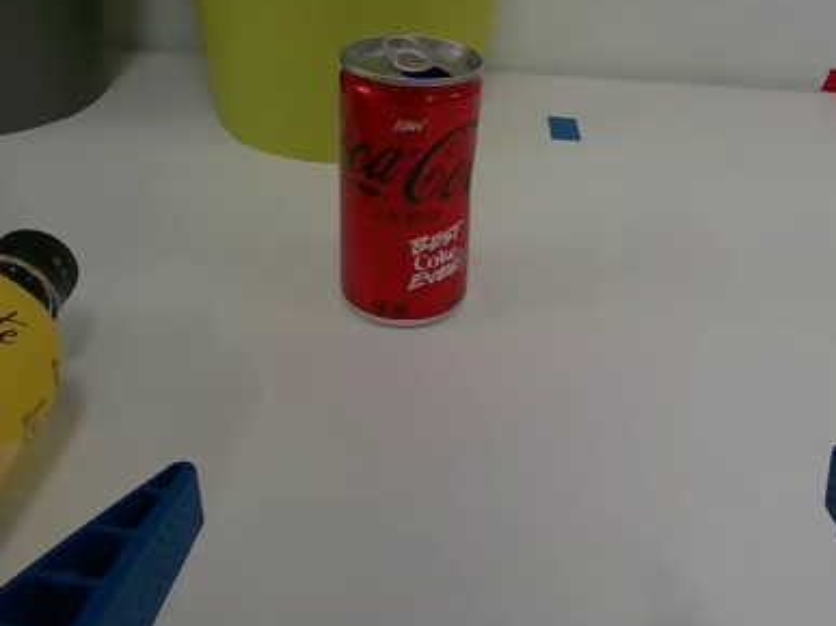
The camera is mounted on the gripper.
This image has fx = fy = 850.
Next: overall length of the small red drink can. It comes to about 0.111 m.
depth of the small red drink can 0.304 m from the camera.
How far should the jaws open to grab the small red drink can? 0.049 m, roughly.
